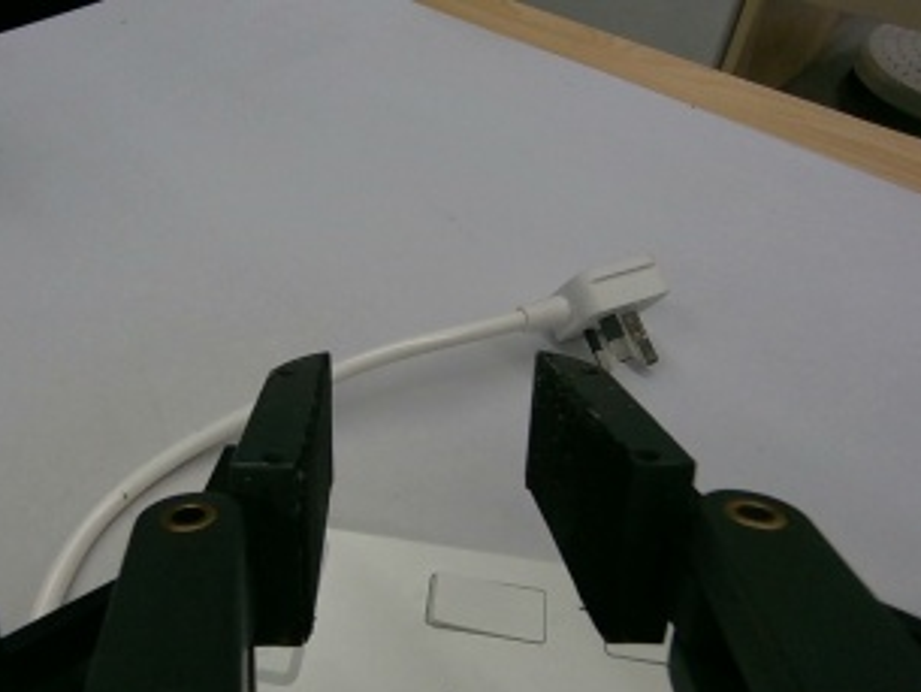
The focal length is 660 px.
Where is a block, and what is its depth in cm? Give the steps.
Position in the image: (484, 605)
Opposite edges: (427, 598), (546, 617)
Size in the image = √((546 - 427)² + (617 - 598)²) = 121 px
Real size ≈ 3.0 cm
Depth = focal length × real size / size in the image = 660 × 3.0 / 121 = 16.4 cm
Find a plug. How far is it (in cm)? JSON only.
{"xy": [617, 294], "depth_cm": 22.8}
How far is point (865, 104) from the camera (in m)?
1.51
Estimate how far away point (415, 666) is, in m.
0.16
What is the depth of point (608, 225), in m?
0.30
